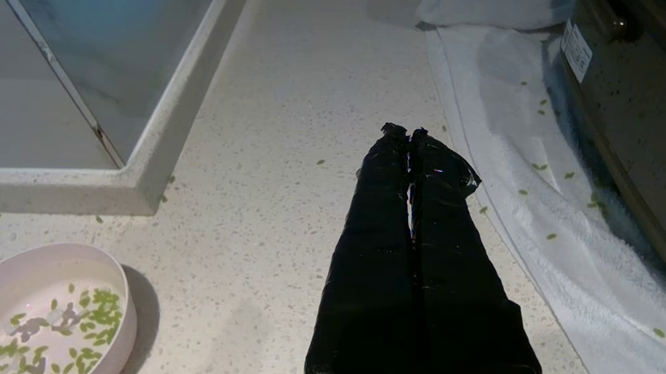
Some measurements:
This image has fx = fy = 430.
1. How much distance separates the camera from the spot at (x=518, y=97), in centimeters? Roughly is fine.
46 cm
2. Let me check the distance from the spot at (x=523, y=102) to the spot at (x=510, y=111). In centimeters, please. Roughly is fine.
2 cm
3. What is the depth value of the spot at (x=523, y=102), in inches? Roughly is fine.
18 in
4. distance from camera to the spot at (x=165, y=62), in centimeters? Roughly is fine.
44 cm
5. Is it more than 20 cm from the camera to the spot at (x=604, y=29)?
yes
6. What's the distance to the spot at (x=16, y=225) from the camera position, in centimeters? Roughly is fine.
40 cm
